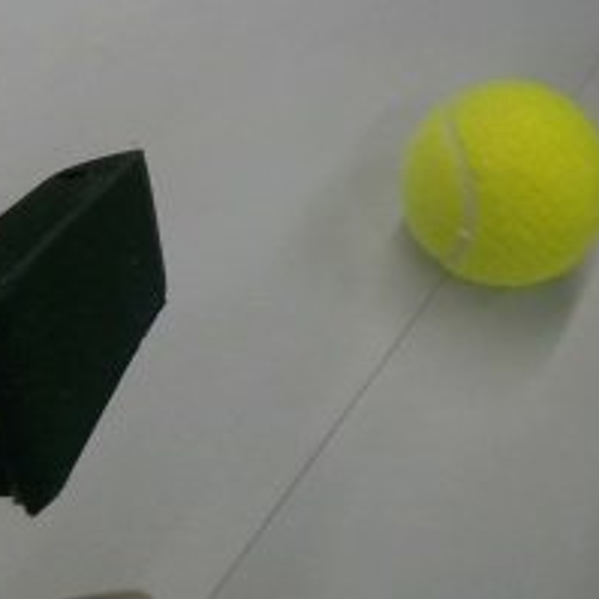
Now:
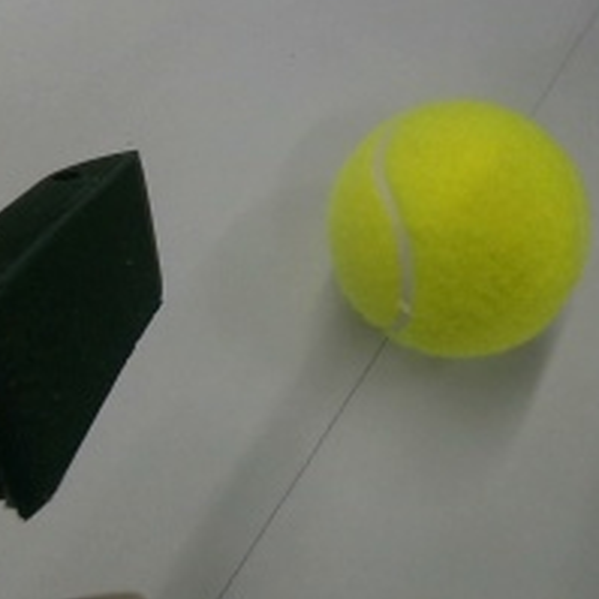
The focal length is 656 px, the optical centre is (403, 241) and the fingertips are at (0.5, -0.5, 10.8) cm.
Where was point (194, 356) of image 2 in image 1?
[284, 288]
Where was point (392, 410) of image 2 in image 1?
[447, 335]
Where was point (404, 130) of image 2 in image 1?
[468, 97]
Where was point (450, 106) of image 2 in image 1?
[503, 80]
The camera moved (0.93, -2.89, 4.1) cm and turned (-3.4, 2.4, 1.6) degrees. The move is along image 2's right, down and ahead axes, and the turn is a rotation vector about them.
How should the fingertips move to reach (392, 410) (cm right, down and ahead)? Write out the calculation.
In image 1: (447, 335)
Lens distortion: small
Corrected for the turn = (447, 335) rotated by (3.4, -2.4, -1.6) degrees = (421, 295)
Parallax in y = 295 - 410 = -115 px
Pixels from centre = 295 - 241 = 54 px
Depth = (focal length * move down - pixels from centre * move ahead) / parallax = (656 * (-2.89) - 54 * 4.1) / (-115) = (-1895.84 - 221.4) / (-115) = -2117.24 / (-115) = 18.4 cm
Right of the camera = (x - centre x) * depth / focal length = (392 - 403) * 18.4 / 656 = -0.3 cm
Down from the camera = (y - centre y) * depth / focal length = (410 - 241) * 18.4 / 656 = 4.7 cm
Offset = (right, down, depth) - fingertips = (-0.3, 4.7, 18.4) - (0.5, -0.5, 10.8) = (-0.8, 5.2, 7.6) cm
Between the fingers? no
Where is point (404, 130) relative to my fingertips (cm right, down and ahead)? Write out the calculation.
In image 1: (468, 97)
Lens distortion: small
Corrected for the turn = (468, 97) rotated by (3.4, -2.4, -1.6) degrees = (436, 55)
Parallax in y = 55 - 130 = -75 px
Pixels from centre = 55 - 241 = -186 px
Depth = (focal length * move down - pixels from centre * move ahead) / parallax = (656 * (-2.89) - (-186) * 4.1) / (-75) = (-1895.84 - (-762.6)) / (-75) = -1133.24 / (-75) = 15.1 cm
Right of the camera = (x - centre x) * depth / focal length = (404 - 403) * 15.1 / 656 = 0.0 cm
Down from the camera = (y - centre y) * depth / focal length = (130 - 241) * 15.1 / 656 = -2.6 cm
Offset = (right, down, depth) - fingertips = (0.0, -2.6, 15.1) - (0.5, -0.5, 10.8) = (-0.5, -2.1, 4.3) cm
Between the fingers? no
